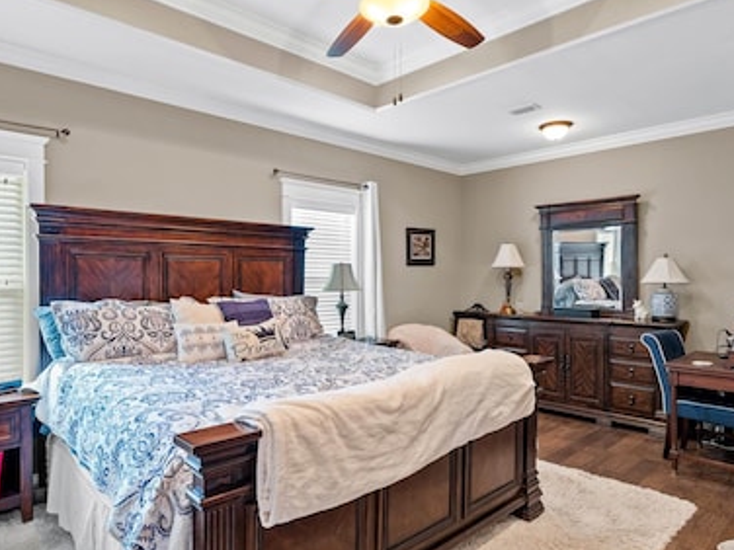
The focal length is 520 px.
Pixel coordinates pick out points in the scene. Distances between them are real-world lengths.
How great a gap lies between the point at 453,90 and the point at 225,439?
3202mm

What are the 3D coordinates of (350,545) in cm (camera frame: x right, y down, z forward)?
(-7, 107, 206)

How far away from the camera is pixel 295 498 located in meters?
1.76

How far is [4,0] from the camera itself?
2.62 metres

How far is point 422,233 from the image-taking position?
20.0 ft

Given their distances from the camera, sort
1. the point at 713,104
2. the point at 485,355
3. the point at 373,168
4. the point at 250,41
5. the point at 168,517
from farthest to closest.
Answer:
the point at 373,168 > the point at 713,104 > the point at 250,41 > the point at 485,355 > the point at 168,517

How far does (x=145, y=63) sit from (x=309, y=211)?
6.52 feet

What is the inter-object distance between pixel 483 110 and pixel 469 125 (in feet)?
1.54

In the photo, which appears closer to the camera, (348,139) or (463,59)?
(463,59)

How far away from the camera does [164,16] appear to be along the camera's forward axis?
303cm

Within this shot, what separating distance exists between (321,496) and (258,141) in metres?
3.39

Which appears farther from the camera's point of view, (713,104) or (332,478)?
(713,104)

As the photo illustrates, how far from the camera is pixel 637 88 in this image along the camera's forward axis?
3.99 meters

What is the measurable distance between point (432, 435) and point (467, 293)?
4.46 meters

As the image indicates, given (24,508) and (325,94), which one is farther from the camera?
(325,94)

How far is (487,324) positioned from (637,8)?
3581 mm

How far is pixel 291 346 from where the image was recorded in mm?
3675

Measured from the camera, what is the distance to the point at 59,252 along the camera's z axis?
332 cm

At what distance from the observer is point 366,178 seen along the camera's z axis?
545 cm

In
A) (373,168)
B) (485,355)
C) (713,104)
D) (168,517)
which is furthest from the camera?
(373,168)

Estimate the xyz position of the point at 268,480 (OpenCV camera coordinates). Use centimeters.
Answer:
(-33, 68, 171)

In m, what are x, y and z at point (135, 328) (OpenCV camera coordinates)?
(-1.41, 0.33, 3.12)

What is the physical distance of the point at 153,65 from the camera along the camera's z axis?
11.2ft
